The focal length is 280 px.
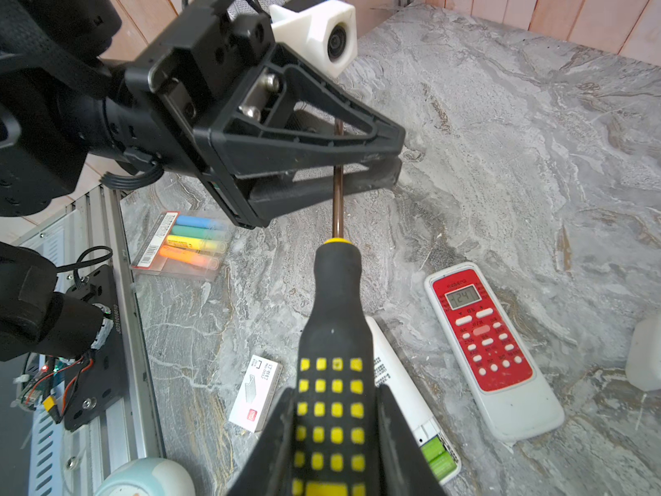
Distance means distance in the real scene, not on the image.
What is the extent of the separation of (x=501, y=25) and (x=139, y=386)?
727 millimetres

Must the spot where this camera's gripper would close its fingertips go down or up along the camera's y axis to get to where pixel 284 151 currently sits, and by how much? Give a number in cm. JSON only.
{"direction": "up", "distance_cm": 8.8}

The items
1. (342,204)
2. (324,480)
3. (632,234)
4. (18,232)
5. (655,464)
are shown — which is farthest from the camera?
(18,232)

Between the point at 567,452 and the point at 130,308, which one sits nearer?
the point at 567,452

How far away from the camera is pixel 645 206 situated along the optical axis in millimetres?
266

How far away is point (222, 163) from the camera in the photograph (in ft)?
0.413

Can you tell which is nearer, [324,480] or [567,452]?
[324,480]

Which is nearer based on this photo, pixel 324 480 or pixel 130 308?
pixel 324 480

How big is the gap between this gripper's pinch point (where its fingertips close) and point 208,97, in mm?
128

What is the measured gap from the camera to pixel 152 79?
102mm

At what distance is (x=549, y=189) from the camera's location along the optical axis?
300 millimetres

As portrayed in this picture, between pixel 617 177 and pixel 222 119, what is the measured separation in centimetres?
38.7

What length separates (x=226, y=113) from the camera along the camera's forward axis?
0.389 feet

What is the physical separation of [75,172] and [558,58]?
1.884 feet

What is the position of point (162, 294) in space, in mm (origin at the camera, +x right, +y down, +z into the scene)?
(-224, 57, 374)

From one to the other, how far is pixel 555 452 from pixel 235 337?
298mm

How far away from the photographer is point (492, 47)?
43.9 cm

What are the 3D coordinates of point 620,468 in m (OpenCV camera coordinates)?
(0.200, 0.142, 0.192)

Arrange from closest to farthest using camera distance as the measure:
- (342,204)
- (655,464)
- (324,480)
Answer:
(324,480) < (342,204) < (655,464)

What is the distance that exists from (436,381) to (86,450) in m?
0.365

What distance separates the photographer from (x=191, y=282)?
37.3cm

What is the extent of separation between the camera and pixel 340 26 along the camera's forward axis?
17.8cm

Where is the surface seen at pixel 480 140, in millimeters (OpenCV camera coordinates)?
(195, -131, 356)

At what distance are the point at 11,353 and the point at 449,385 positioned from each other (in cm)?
40.4

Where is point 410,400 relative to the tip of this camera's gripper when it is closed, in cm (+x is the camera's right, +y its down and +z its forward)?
(6.5, 6.8, 13.2)

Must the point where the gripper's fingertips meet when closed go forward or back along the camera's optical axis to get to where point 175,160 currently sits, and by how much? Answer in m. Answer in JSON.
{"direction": "forward", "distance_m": 0.052}

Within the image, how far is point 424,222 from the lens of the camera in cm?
32.1
